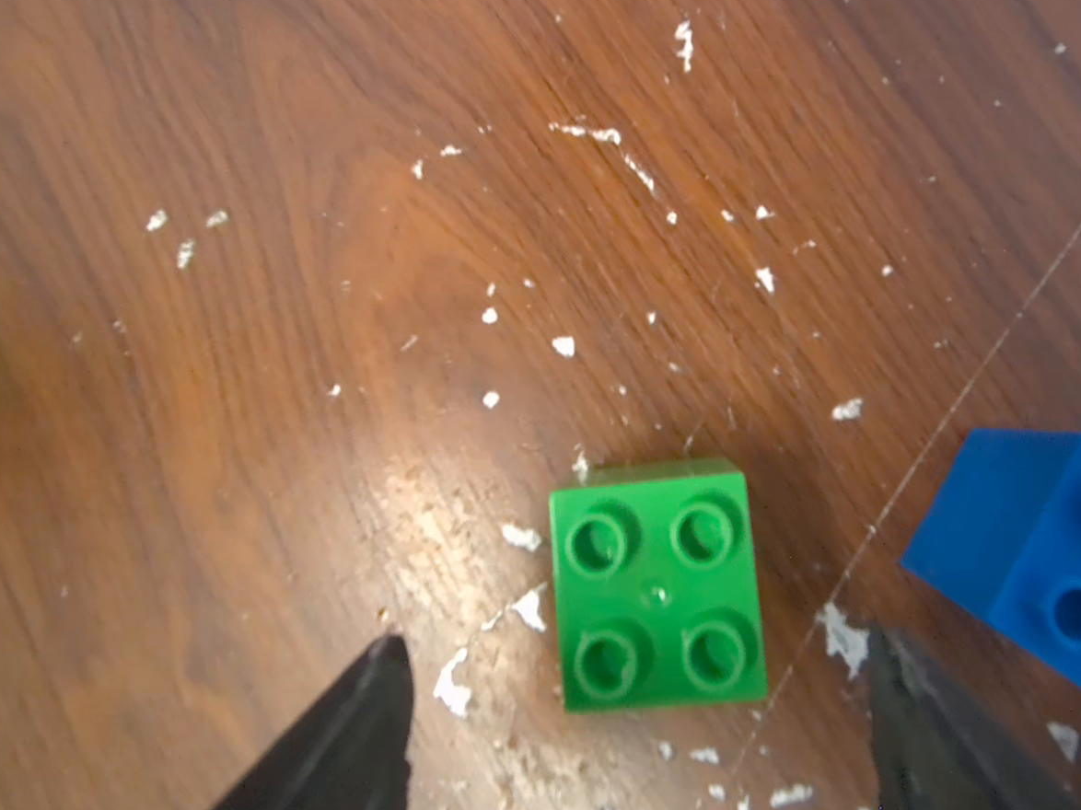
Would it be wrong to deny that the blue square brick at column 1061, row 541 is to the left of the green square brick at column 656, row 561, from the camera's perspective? No
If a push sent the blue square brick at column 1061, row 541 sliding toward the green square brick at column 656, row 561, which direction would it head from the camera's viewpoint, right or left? Left
